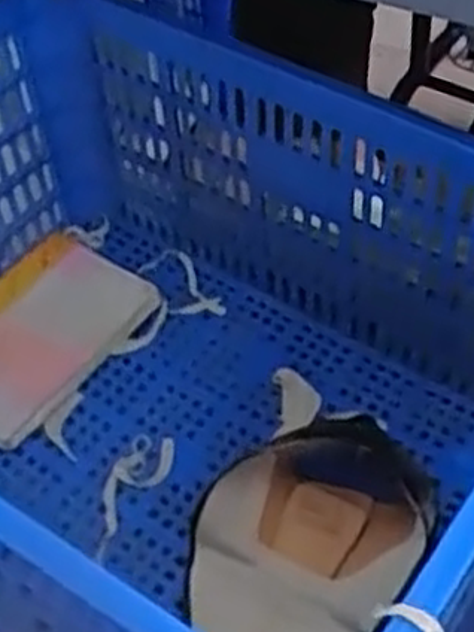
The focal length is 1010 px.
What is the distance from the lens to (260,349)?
0.994 m

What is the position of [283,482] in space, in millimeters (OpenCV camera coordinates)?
(41, 138, 885)

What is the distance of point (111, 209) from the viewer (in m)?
1.108

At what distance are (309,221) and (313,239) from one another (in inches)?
0.81

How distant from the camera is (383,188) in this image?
809 millimetres

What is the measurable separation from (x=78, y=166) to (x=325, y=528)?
0.461 m

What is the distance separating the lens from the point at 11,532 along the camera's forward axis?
0.559m

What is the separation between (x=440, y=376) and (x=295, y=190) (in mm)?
217

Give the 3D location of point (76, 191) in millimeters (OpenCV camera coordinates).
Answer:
(-172, -135, 1098)

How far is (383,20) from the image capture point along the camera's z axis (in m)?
1.425

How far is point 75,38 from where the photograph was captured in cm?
94.3

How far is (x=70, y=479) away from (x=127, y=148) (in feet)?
1.056

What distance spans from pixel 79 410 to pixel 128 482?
9.2 centimetres

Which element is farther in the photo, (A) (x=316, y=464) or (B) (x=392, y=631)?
(A) (x=316, y=464)

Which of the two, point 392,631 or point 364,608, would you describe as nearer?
point 392,631

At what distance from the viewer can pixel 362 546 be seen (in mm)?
851

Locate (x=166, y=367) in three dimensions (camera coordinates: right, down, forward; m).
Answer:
(-0.066, 0.046, 0.983)

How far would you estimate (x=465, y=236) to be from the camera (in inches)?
31.18

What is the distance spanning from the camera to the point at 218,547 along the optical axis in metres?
0.832

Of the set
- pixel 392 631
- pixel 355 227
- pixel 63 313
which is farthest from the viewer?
pixel 63 313

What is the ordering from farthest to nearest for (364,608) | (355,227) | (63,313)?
(63,313)
(355,227)
(364,608)

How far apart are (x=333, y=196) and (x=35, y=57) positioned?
343mm
